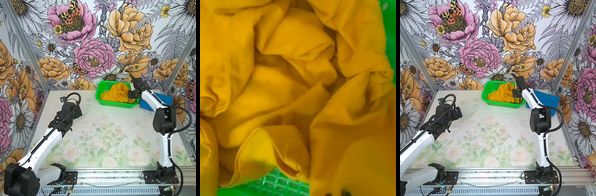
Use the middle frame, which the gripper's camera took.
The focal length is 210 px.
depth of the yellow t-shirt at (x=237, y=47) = 6.9 inches
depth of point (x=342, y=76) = 7.6 inches
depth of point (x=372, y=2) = 6.3 inches
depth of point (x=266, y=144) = 7.1 inches
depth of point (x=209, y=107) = 8.2 inches
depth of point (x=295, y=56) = 7.4 inches
